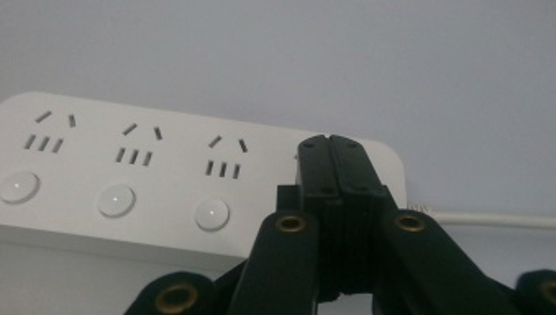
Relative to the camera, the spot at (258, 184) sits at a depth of 16.4cm.
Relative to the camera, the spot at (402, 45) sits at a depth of 25.9cm.
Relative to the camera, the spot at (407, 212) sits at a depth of 7.7cm.
